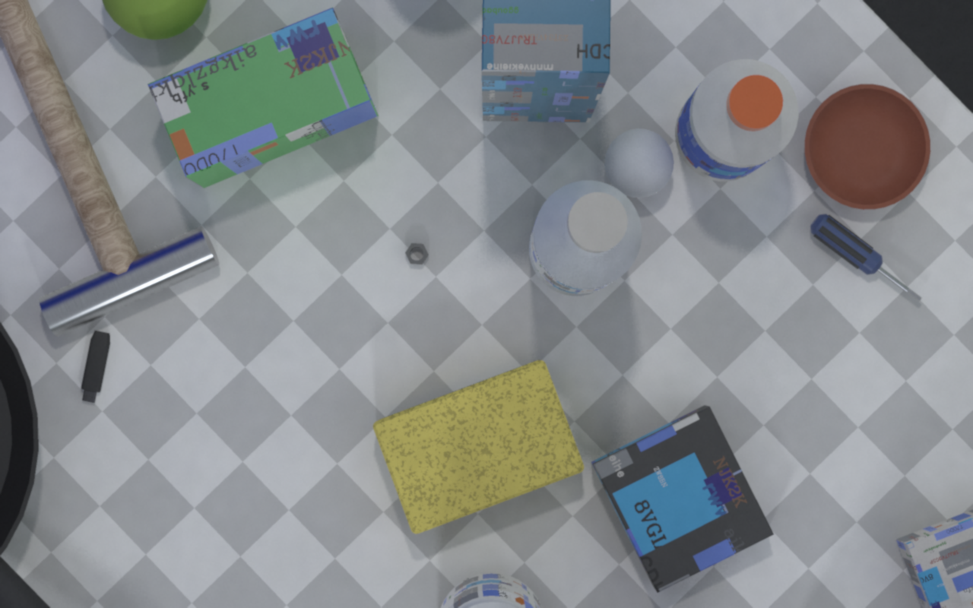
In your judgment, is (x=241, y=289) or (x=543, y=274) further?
(x=241, y=289)

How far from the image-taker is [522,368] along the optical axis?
1.127 meters

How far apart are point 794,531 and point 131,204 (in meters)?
0.466

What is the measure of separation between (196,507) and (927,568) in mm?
455

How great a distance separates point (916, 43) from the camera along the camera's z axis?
207.8cm

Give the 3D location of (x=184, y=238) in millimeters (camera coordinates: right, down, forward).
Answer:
(-187, -41, 1144)

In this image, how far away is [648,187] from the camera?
3.714 feet

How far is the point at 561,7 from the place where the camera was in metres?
0.966

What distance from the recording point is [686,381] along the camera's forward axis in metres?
1.163

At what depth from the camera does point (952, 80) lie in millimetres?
2076

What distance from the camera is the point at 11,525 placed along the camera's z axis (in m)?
1.119

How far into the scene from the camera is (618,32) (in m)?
1.170

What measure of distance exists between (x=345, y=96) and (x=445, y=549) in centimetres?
29.1

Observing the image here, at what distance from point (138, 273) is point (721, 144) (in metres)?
0.365

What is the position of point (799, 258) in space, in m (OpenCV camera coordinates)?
(0.197, -0.029, 1.165)

